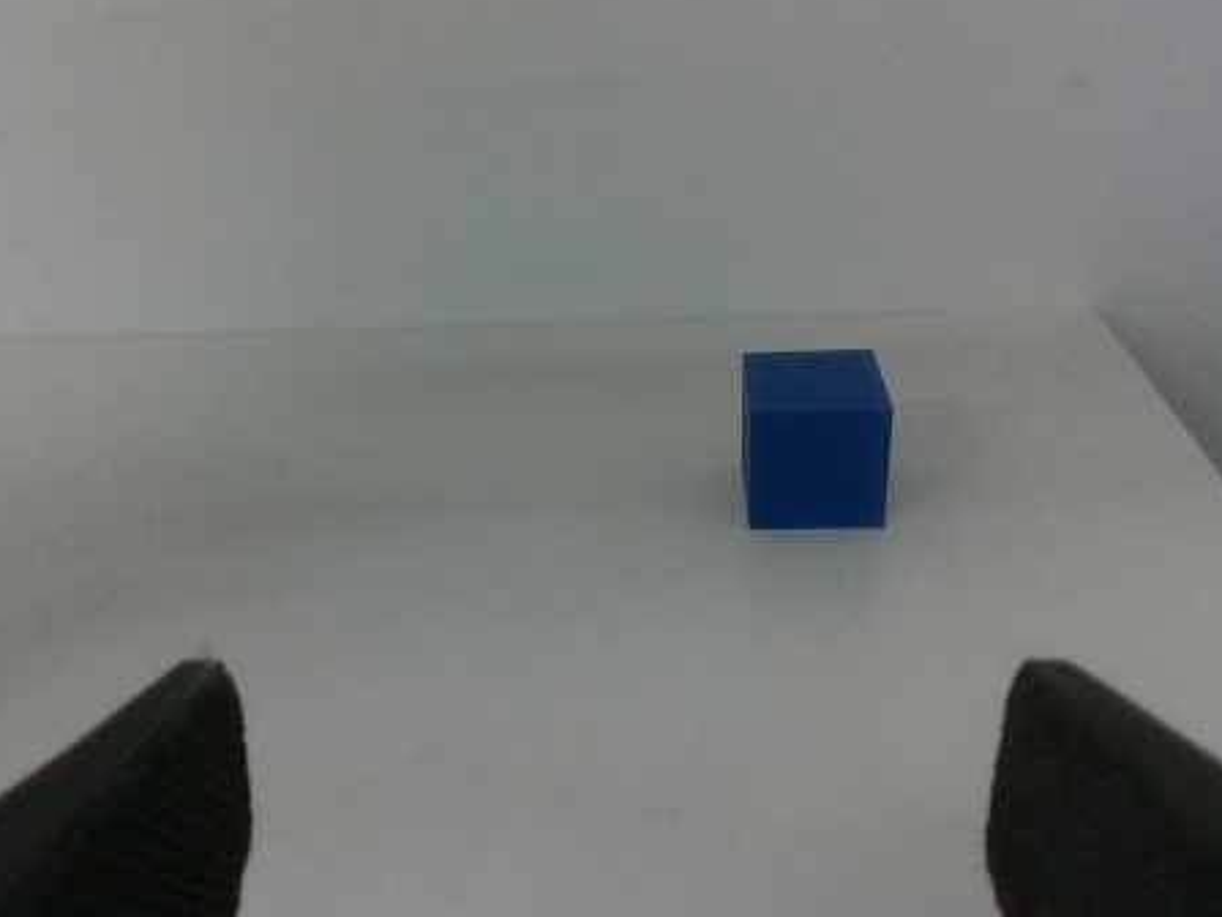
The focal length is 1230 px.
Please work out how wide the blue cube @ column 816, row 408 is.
51 mm
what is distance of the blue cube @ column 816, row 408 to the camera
430 mm
